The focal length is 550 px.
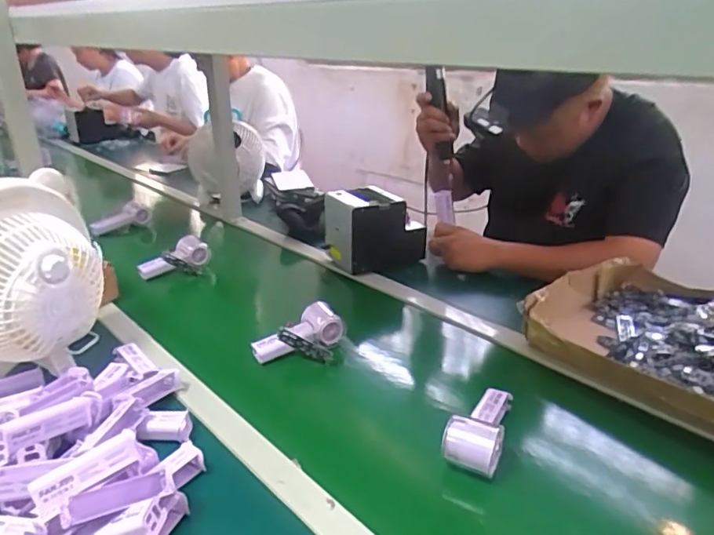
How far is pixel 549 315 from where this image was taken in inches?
35.15

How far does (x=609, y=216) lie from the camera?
1.10m

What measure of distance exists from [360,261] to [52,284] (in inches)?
22.00

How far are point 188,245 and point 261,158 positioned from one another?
20.19 inches

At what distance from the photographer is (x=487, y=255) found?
109.9 cm

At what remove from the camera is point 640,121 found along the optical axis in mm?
1123

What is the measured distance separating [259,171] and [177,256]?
1.675 feet

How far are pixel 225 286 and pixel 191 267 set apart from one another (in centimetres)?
43.8

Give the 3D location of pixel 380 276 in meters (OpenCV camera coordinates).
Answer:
(0.049, 0.018, 1.108)

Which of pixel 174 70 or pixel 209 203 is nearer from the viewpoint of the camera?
pixel 209 203

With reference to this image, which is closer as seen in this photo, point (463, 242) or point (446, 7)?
point (446, 7)

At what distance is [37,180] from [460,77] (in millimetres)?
1965

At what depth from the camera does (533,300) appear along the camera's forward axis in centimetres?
86.4

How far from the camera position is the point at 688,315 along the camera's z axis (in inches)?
34.15

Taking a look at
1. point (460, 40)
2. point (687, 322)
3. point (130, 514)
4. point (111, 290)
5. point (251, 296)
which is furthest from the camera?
point (251, 296)

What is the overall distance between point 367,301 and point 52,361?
1.881 ft

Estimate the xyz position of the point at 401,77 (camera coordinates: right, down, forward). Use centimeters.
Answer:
(20.9, -89.6, 256.9)

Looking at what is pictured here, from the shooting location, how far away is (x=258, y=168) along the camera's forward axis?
5.268ft

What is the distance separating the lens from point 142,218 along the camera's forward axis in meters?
1.44

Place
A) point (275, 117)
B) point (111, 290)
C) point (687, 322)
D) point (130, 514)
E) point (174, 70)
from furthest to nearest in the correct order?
point (174, 70), point (275, 117), point (111, 290), point (687, 322), point (130, 514)

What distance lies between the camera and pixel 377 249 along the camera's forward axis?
3.629 ft

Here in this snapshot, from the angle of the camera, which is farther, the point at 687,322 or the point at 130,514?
the point at 687,322

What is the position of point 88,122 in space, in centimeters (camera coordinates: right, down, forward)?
(-127.4, -68.6, 258.7)
